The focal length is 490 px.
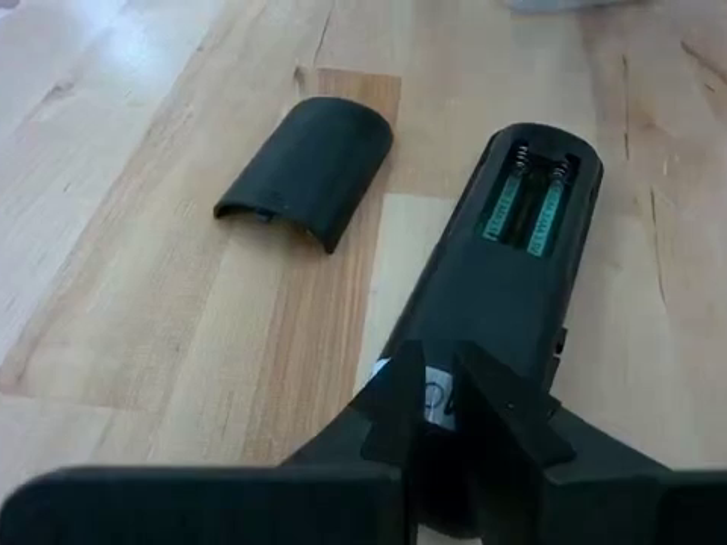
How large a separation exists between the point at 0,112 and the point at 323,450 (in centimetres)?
20.4

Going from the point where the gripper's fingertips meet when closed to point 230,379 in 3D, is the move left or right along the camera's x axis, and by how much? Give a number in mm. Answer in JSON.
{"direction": "left", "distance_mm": 51}

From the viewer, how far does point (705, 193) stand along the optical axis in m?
0.175

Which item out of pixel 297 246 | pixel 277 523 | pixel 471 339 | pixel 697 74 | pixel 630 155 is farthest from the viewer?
pixel 697 74

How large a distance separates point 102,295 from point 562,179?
0.463 ft

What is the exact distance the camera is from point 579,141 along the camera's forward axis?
0.157 meters

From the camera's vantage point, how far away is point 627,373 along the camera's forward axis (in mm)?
132

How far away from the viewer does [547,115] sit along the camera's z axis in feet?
0.655

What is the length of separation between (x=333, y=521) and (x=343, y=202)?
131 millimetres

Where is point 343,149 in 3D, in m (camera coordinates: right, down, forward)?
(-0.007, -0.043, 0.171)

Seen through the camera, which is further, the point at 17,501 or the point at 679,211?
the point at 679,211

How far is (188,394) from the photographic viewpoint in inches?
5.04

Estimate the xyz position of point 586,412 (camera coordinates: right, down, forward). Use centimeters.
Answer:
(5.9, 3.7, 12.6)

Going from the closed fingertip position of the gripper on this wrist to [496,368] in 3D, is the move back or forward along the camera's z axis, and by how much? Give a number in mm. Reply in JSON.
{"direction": "back", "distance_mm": 20}

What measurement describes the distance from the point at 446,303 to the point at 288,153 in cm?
8.0

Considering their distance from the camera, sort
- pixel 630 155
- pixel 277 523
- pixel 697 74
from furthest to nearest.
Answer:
pixel 697 74, pixel 630 155, pixel 277 523

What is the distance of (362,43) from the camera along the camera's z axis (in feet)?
0.746

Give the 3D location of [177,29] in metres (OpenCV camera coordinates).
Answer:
(-0.085, -0.112, 0.231)

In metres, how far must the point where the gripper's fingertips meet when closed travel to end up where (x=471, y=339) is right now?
0.011

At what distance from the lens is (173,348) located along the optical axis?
0.136 meters

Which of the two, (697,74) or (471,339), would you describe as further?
(697,74)

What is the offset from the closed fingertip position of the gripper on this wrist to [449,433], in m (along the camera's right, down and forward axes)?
(0.000, 0.012, -0.012)

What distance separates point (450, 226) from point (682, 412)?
0.264ft

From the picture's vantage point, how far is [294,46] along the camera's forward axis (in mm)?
225

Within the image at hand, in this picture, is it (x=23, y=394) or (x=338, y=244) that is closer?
(x=23, y=394)

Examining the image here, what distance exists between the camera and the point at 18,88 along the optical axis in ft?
0.663

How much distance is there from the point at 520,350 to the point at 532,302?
0.015 meters
